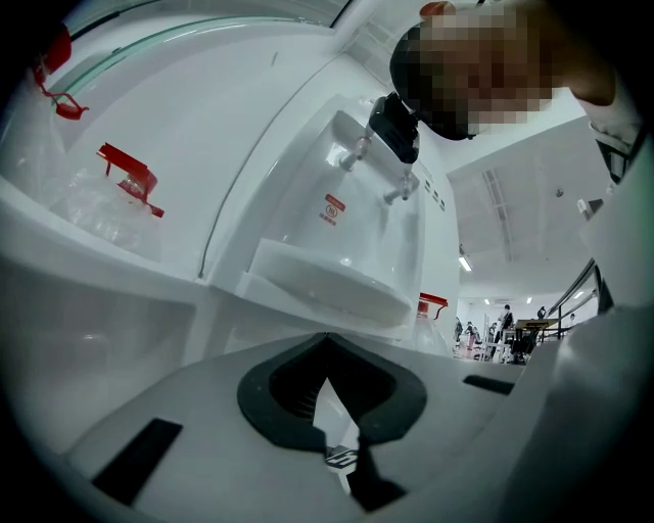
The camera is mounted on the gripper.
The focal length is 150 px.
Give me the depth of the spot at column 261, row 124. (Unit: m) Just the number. 0.413
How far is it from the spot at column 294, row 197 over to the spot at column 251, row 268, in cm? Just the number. 10.8
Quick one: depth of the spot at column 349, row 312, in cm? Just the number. 16.5
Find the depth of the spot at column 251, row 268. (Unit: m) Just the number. 0.131
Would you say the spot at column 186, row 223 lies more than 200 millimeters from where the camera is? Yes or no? yes
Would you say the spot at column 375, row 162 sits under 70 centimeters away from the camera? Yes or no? yes
